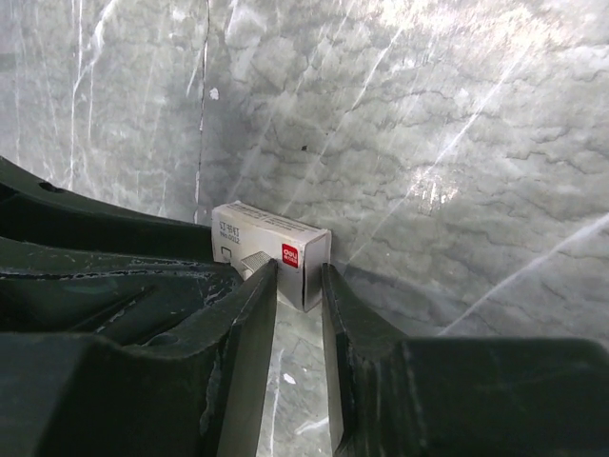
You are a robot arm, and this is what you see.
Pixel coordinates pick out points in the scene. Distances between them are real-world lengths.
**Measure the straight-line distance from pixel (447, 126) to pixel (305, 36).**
6.1 cm.

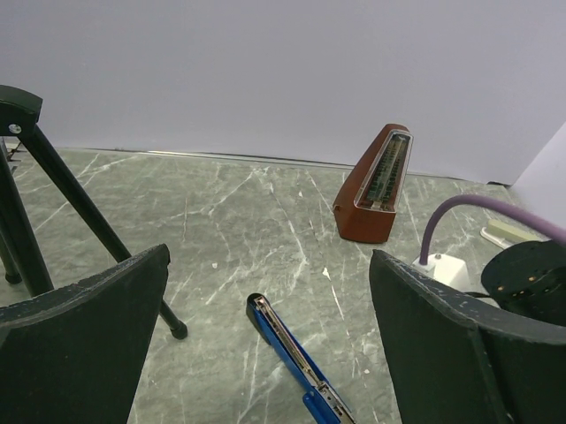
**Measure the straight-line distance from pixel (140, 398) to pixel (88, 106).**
52.9 cm.

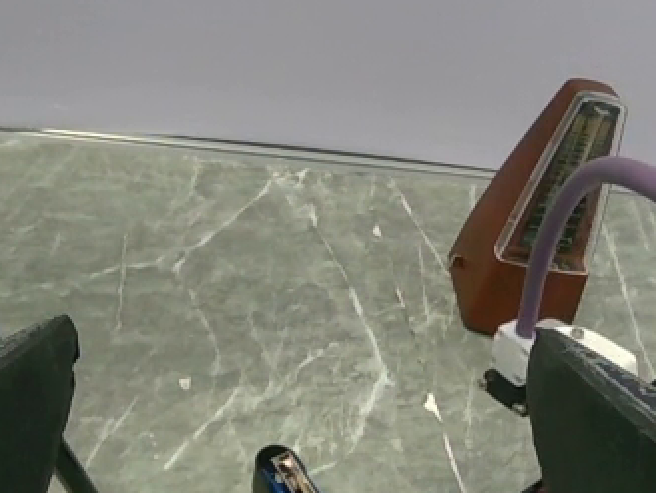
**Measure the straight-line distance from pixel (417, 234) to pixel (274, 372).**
22.9 cm.

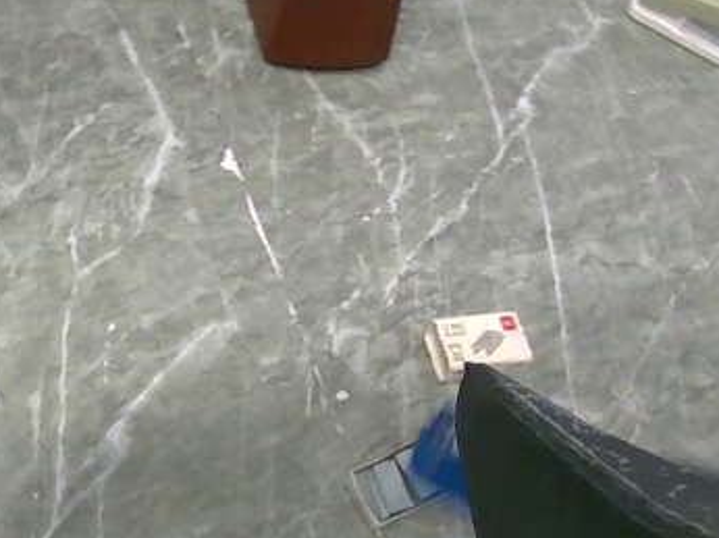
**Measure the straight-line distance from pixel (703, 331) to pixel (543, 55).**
24.0 cm.

